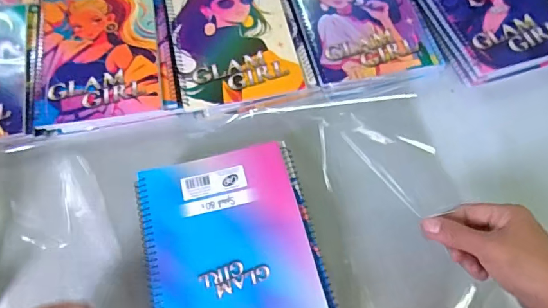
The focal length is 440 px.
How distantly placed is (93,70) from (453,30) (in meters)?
0.447

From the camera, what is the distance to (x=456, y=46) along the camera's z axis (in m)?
0.551

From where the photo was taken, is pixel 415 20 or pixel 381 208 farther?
pixel 415 20

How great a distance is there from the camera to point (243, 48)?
0.542 m

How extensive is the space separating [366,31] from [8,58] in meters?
0.449

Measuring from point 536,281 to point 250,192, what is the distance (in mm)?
239

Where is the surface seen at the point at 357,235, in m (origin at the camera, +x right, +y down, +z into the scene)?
(0.090, 0.088, 0.479)

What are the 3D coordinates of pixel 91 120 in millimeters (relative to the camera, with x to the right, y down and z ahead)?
(-211, -39, 493)

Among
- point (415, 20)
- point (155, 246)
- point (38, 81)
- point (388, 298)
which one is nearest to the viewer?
point (155, 246)

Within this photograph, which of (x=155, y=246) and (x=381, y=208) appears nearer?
(x=155, y=246)

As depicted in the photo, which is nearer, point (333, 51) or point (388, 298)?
point (388, 298)

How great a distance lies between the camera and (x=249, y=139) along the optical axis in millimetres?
535

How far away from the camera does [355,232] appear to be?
1.573ft

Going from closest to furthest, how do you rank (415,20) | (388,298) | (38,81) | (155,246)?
(155,246) < (388,298) < (38,81) < (415,20)

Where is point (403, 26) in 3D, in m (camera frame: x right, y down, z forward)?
(0.162, -0.161, 0.560)

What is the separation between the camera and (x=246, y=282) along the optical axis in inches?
15.30

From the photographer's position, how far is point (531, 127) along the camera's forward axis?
53.2 centimetres

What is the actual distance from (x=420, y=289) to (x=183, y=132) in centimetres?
31.4

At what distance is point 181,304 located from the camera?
37.7 cm

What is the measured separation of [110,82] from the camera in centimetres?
51.2

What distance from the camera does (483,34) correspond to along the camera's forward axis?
21.90 inches

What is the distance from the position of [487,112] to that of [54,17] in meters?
0.554

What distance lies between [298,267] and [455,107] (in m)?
0.291
